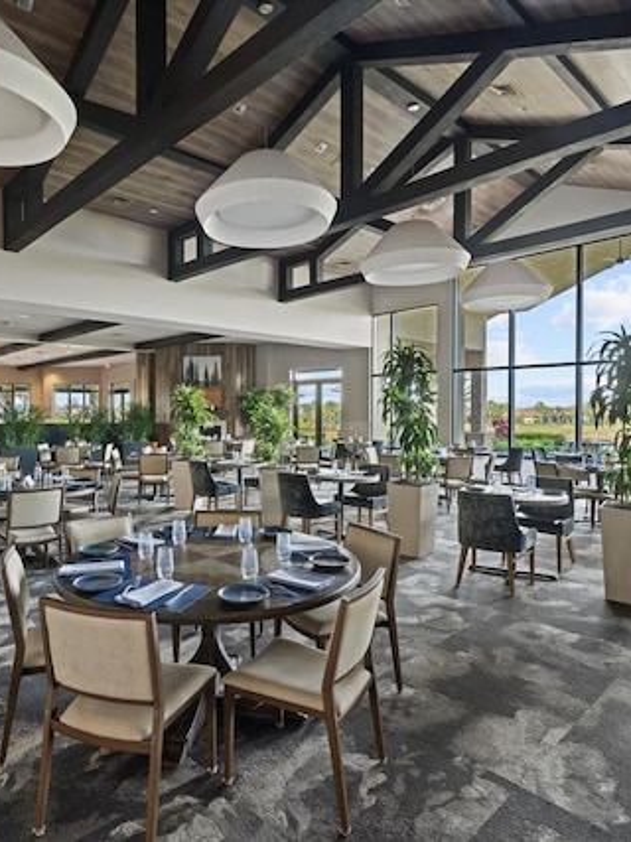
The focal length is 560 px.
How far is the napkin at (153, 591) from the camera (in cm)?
224.0
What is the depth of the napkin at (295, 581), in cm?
245.1
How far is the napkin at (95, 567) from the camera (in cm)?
256.4
